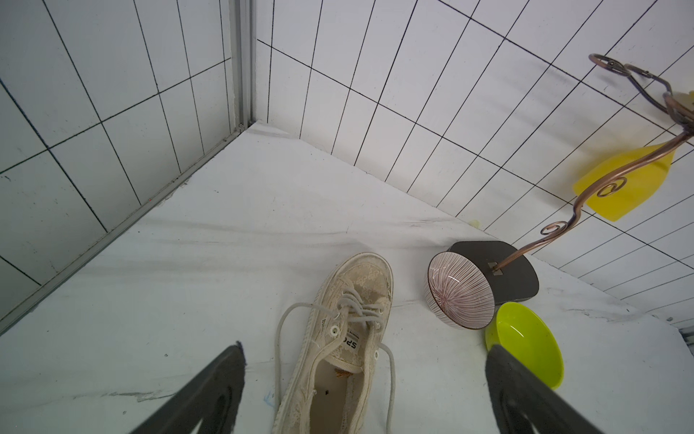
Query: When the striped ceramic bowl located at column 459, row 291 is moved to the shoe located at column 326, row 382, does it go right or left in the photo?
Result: left
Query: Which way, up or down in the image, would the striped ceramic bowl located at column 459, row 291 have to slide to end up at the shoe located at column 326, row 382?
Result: down
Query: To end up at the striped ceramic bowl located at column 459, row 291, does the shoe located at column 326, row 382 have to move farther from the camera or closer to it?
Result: farther
